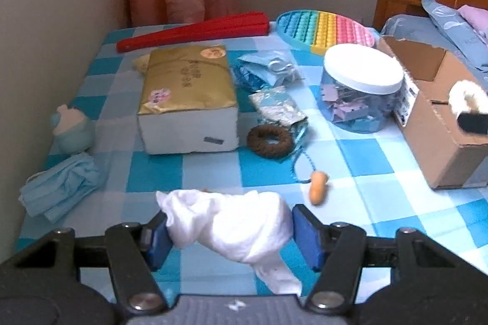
### 0.77 in: is the small round plush at (271, 141) wider than that?
yes

### Given the rainbow pop toy and the tissue pack, return the one farther from the camera.
the rainbow pop toy

### Do you know how wide the tissue pack is?
3.6 in

### Where along the depth axis is the white tissue at (248, 227), counting from the camera?
5.2 in

### How far is the tissue pack at (188, 109) to the blue face mask at (51, 192)?
5.8 in

### Camera-to-blue face mask at (51, 192) range?
9.5 in

